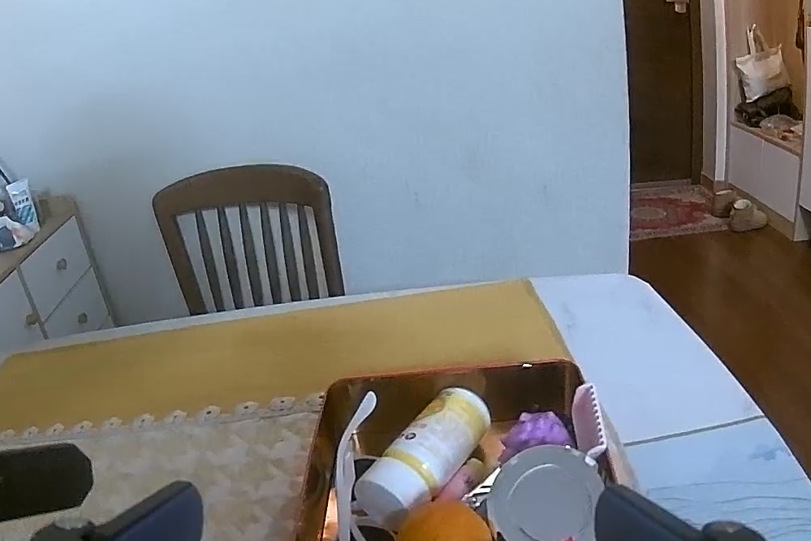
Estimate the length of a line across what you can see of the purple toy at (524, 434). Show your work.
Physical span ≈ 4.3 cm
Edges: (501, 440), (565, 425)
Span in the image = sqrt((565 - 501)^2 + (440 - 425)^2) = 66 px
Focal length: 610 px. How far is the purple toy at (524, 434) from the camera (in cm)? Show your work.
Distance from the camera = focal length * physical span / span in the image = 610 * 4.3 / 66 = 39.7 cm
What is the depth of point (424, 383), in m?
0.436
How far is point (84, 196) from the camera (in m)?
1.248
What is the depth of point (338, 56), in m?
1.142
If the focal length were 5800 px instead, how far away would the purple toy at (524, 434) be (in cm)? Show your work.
Distance from the camera = focal length * physical span / span in the image = 5800 * 4.3 / 66 = 377.9 cm
